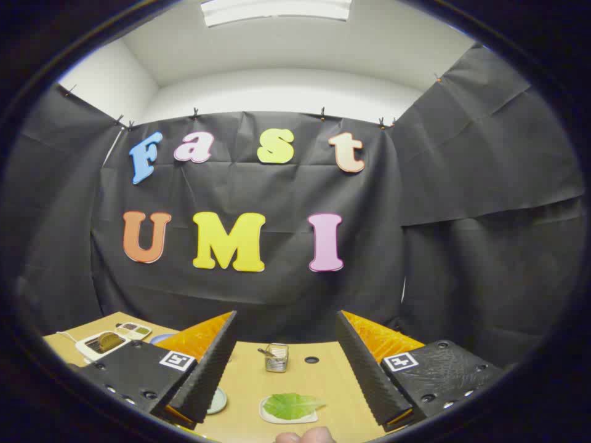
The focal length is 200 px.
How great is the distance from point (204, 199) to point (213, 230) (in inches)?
7.50

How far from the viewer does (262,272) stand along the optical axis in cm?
89.3

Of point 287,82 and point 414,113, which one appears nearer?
point 414,113

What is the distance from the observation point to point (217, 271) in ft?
2.871

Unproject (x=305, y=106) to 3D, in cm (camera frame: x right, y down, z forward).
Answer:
(6.3, -82.1, 103.6)

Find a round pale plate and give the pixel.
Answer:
(218,401)

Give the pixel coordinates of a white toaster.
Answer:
[100, 344]

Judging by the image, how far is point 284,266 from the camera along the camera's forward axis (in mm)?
902

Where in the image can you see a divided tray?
[133, 330]

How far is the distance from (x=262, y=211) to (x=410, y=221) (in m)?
0.732

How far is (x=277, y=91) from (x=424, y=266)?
4.774 ft

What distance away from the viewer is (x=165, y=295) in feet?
2.607

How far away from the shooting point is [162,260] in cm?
83.6

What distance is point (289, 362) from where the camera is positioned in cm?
55.3

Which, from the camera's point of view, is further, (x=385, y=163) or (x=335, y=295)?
(x=385, y=163)

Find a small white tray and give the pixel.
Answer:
[269,416]

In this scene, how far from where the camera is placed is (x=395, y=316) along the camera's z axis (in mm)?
838

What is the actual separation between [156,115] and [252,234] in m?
1.278

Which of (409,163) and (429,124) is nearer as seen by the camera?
(429,124)

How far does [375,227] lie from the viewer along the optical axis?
934 mm

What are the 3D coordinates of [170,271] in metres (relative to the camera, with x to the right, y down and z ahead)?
(-0.637, 0.287, 0.832)

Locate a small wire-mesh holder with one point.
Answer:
[277,358]
